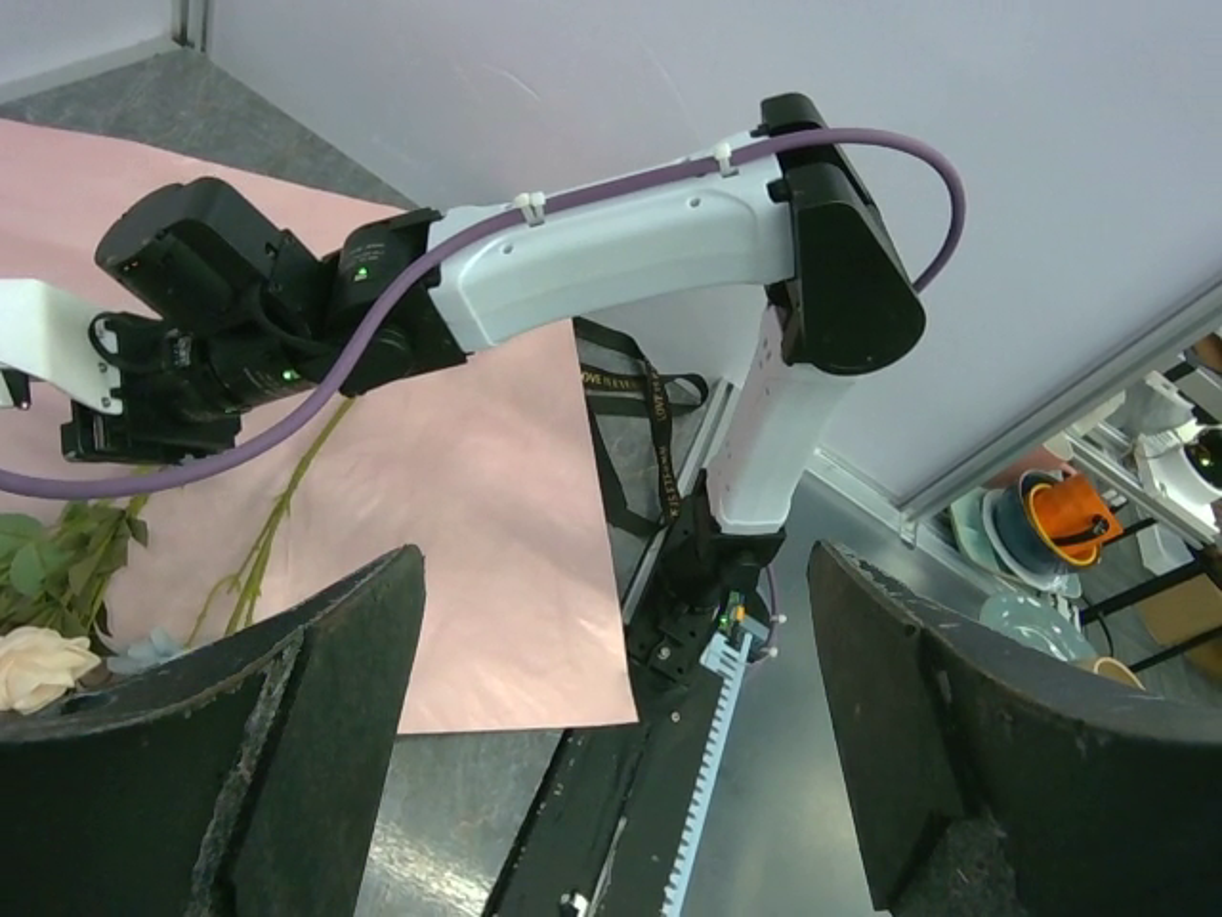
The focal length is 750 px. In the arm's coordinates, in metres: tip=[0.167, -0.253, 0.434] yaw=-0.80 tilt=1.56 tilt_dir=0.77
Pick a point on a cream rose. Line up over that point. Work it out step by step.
Cream rose: pixel (44, 663)
Where the gripper would land: (313, 890)
Error right in the image ≈ -0.165 m
Error up in the image ≈ 0.080 m
Image right, in the arm's axes = (cos(yaw), sin(yaw)) = (cos(-0.80), sin(-0.80)) = (0.697, -0.717)
Image up, in the arm's axes = (-sin(yaw), cos(yaw)) = (0.717, 0.697)
Move = error right × image right + error up × image up = -0.165 × (0.697, -0.717) + 0.080 × (0.717, 0.697) = (-0.058, 0.174) m
Target = tip + move = (0.167, -0.253) + (-0.058, 0.174) = (0.109, -0.079) m
Distance to move = √((-0.058)² + 0.174²) = 0.183 m
Already lined up (within 0.02 m)? 0.183 ≥ 0.02, so no
